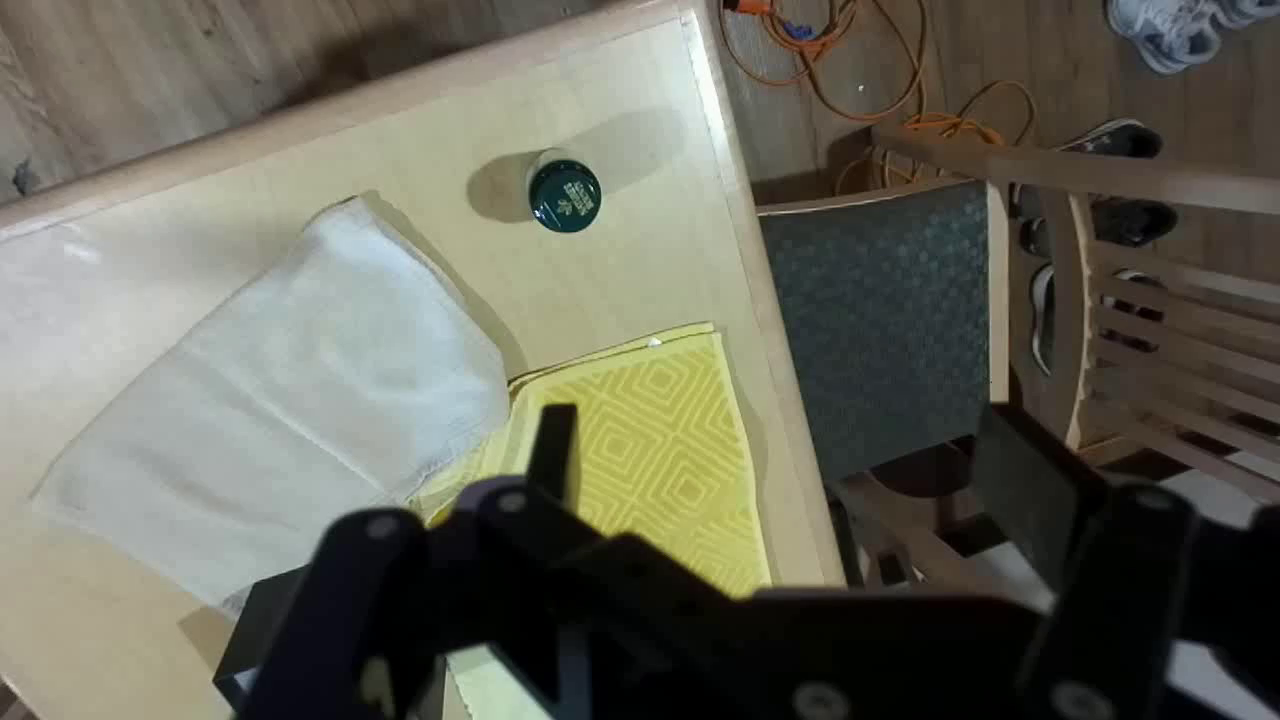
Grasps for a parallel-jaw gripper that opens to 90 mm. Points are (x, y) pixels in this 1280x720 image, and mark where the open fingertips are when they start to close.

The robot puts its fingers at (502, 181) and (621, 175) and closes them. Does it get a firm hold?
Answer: Yes

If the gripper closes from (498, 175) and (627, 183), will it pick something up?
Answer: Yes

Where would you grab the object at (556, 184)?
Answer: [[519, 220], [604, 166]]

